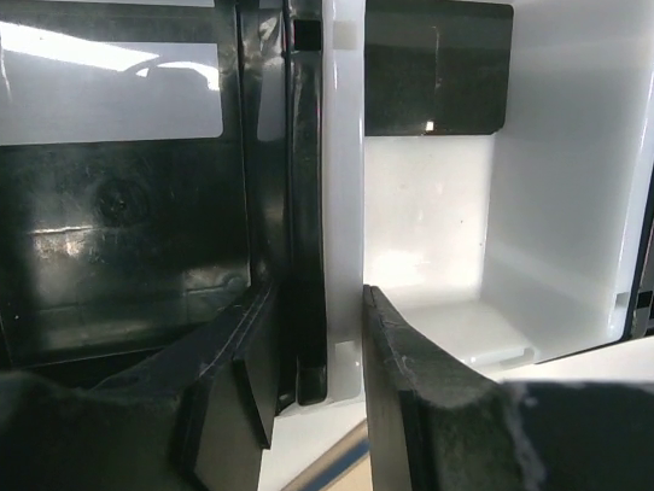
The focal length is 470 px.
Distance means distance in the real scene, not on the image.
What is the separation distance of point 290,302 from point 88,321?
0.112 metres

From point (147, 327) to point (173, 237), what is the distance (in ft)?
0.140

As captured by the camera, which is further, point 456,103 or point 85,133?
point 456,103

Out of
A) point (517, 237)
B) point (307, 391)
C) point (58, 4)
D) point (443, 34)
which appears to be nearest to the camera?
point (307, 391)

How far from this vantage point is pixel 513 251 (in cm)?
22.4

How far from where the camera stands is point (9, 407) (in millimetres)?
33

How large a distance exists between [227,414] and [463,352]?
0.148 m

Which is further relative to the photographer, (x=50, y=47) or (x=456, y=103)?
(x=456, y=103)

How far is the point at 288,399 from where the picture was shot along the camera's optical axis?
0.141 m

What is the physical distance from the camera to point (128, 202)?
0.615ft

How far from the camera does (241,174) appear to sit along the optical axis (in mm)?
197

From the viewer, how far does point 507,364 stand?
0.672ft

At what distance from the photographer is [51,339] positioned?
7.73 inches

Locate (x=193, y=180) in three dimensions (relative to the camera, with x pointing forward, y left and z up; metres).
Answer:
(0.192, 0.054, 0.027)

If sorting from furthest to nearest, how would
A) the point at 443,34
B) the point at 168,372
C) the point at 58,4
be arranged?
1. the point at 443,34
2. the point at 58,4
3. the point at 168,372

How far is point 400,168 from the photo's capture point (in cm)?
20.9

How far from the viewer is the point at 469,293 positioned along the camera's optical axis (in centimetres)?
24.7

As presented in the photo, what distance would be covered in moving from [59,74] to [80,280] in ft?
0.259

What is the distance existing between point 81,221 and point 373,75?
12.9 cm

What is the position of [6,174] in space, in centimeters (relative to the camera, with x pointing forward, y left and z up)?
(17.2, 11.7, 2.6)

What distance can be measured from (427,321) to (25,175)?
18.1 cm

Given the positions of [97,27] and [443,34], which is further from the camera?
[443,34]

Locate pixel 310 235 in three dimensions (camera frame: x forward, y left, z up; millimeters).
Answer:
(127, 4, 3)
